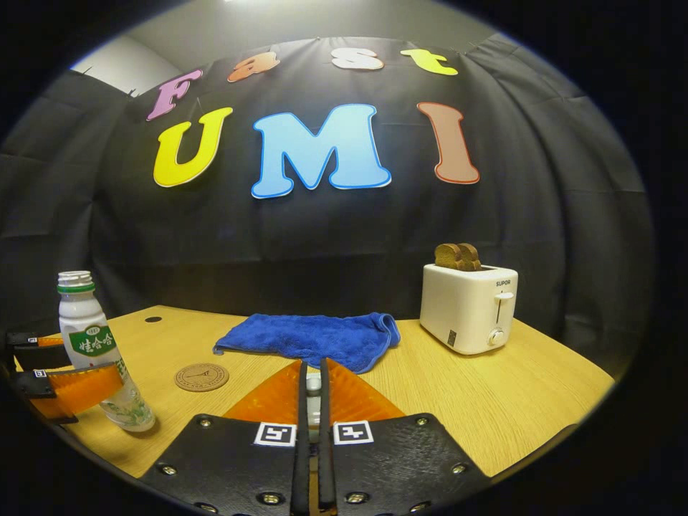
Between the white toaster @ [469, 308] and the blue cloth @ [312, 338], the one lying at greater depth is the blue cloth.
